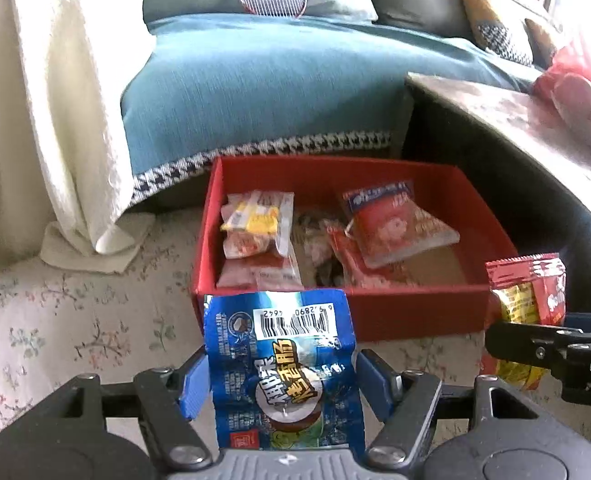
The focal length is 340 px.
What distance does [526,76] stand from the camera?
2.207 ft

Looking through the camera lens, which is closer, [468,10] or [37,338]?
[37,338]

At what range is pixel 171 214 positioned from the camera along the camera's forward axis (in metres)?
0.378

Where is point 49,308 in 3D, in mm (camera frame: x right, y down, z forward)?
(-237, 59, 260)

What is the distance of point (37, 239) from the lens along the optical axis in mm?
302

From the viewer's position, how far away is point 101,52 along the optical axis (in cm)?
21.7

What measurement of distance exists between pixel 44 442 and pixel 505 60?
4.387 feet

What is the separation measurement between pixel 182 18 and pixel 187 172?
1.639 ft

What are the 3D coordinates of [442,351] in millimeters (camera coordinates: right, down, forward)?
(131, 96, 271)

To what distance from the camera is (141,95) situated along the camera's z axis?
305 millimetres

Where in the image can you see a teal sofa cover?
[265, 91]

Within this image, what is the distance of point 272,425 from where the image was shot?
0.116 m

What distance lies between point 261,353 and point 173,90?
0.286m

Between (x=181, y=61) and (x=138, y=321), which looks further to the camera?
(x=181, y=61)

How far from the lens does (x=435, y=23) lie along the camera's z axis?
980mm

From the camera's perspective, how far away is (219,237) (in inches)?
11.94

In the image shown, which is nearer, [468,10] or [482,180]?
[482,180]

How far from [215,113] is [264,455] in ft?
1.052
